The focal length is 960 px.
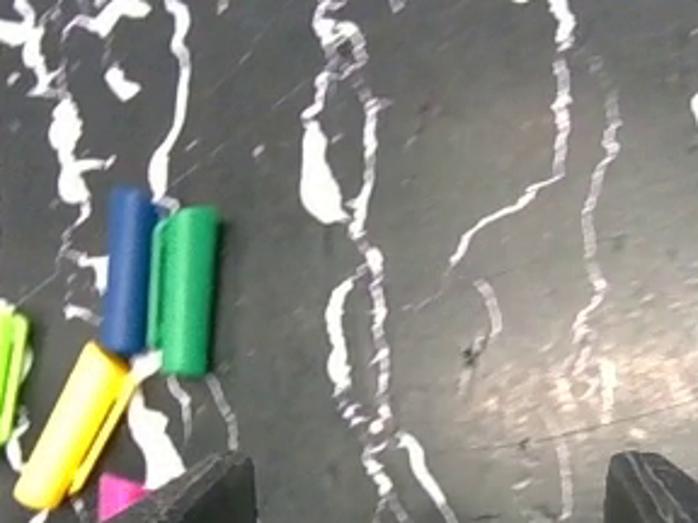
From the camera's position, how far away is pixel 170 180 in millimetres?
260

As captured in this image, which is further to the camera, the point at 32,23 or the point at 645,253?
the point at 32,23

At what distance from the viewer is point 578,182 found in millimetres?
226

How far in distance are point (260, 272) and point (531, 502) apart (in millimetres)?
89

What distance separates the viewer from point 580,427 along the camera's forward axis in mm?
212

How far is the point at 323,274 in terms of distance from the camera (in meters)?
0.24

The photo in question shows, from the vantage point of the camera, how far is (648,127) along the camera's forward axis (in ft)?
0.73

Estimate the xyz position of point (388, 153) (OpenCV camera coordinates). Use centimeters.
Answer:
(1.1, -2.7, 24.3)

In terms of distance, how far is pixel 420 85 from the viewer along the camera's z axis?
24.4 centimetres

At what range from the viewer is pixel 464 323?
0.23 metres

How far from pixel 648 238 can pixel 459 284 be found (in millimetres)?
46

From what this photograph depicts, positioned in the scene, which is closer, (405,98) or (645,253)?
(645,253)

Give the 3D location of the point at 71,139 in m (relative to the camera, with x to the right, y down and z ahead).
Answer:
(-0.073, -0.032, 0.273)

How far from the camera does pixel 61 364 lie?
0.26 meters

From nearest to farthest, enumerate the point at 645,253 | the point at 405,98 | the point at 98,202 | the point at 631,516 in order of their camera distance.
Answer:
the point at 631,516 < the point at 645,253 < the point at 405,98 < the point at 98,202

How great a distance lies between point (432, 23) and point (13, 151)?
0.393 feet

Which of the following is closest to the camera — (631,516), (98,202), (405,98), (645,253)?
(631,516)

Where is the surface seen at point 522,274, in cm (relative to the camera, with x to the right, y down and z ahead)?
(4.1, 0.3, 22.5)

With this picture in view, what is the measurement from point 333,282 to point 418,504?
0.06 meters

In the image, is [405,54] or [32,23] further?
[32,23]

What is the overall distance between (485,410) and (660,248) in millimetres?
56

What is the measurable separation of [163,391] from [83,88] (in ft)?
0.29

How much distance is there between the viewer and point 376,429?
0.23 meters
